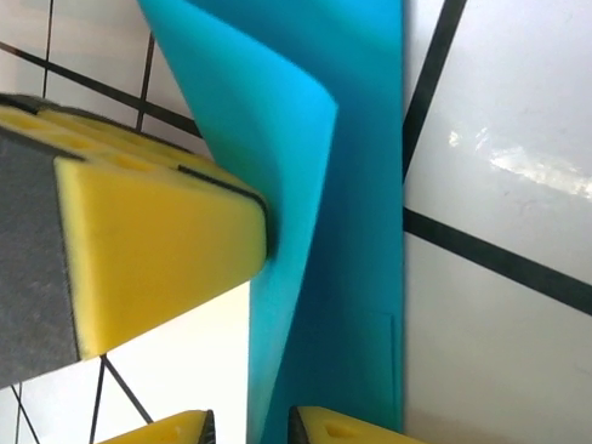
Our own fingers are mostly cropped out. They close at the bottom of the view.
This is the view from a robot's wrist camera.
gripper axis vs the thin teal-blue paper sheet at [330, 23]: inside 3 cm? (yes/no) No.
Determine the axial distance between the fingertips and the thin teal-blue paper sheet. (in cm) Roughly is fine. That'd be 4 cm.
